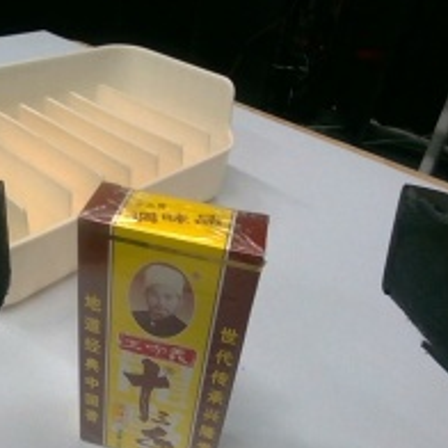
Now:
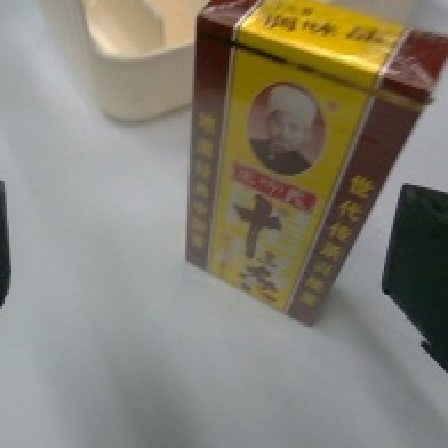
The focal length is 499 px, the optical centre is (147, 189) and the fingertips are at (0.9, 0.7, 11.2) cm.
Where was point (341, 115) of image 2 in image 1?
[204, 282]
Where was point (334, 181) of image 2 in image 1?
[208, 335]
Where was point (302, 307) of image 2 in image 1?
out of view
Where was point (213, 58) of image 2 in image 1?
[95, 249]
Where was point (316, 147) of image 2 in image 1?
[189, 310]
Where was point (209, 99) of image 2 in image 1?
[92, 284]
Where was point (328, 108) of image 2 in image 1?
[193, 278]
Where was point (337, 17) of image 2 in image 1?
[184, 208]
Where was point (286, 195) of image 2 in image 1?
[170, 354]
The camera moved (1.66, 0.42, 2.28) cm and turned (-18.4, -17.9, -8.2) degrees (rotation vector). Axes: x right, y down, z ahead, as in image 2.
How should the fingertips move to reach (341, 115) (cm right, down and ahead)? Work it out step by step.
Same point in image 1: (204, 282)
Lens distortion: small
With the camera's turn undone = (204, 282) rotated by (18.4, 17.9, 8.2) degrees = (369, 140)
Disparity in x = 369 - 341 = 28 px
Pixels from centre = 369 - 147 = 222 px
Depth = (focal length · move right - pixels from centre · move ahead) / disparity = (499 · 1.66 - 222 · 2.28) / 28 = (828.34 - 506.16) / 28 = 322.18 / 28 = 11.5 cm
Right of the camera = (x - centre x) · depth / focal length = (341 - 147) · 11.5 / 499 = 4.5 cm
Down from the camera = (y - centre y) · depth / focal length = (115 - 189) · 11.5 / 499 = -1.7 cm
Offset = (right, down, depth) - fingertips = (4.5, -1.7, 11.5) - (0.9, 0.7, 11.2) = (3.6, -2.4, 0.3) cm
Between the fingers? no
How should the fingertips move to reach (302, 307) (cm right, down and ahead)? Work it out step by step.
Same point in image 1: out of view, so can't triangulate
Depth ≈ 19.5 cm
Right of the camera = (x - centre x) · depth / focal length = (302 - 147) · 19.5 / 499 = 6.1 cm
Down from the camera = (y - centre y) · depth / focal length = (307 - 189) · 19.5 / 499 = 4.6 cm
Offset = (right, down, depth) - fingertips = (6.1, 4.6, 19.5) - (0.9, 0.7, 11.2) = (5.2, 3.9, 8.3) cm
Between the fingers? no
